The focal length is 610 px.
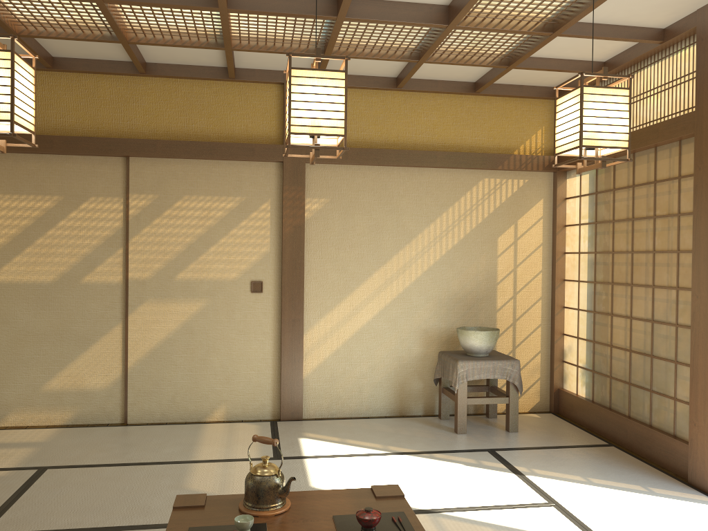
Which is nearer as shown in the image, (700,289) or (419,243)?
(700,289)

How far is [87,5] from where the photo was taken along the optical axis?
12.5 ft

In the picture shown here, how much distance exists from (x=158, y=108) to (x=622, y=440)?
4.56 metres

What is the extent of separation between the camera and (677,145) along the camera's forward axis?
416 cm

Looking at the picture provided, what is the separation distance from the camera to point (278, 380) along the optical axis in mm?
5328

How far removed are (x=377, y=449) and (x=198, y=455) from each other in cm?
128

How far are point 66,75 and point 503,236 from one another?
3.99 m

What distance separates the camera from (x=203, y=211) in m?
5.21

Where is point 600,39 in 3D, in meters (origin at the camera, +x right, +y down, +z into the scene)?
(1.77, -1.62, 4.40)

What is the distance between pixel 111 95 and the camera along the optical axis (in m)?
5.07

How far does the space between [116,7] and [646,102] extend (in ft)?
12.2

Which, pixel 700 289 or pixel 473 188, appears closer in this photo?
pixel 700 289

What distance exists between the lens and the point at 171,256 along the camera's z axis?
5169 millimetres

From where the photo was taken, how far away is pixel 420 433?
4.93m

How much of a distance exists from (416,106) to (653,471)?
136 inches

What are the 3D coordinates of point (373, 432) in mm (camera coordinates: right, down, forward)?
(158, 1343, 4931)

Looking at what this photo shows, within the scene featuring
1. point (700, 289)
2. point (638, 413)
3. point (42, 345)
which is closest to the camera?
point (700, 289)

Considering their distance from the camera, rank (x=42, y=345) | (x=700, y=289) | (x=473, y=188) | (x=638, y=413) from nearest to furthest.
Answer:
1. (x=700, y=289)
2. (x=638, y=413)
3. (x=42, y=345)
4. (x=473, y=188)

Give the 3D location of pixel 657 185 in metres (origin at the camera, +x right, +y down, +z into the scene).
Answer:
(2.16, -0.57, 4.36)

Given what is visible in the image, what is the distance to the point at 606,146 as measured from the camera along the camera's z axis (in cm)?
247

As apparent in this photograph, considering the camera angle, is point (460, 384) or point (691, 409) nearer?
point (691, 409)

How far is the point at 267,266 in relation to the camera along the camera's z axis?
530 centimetres

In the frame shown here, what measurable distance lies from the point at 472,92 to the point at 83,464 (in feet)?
14.1
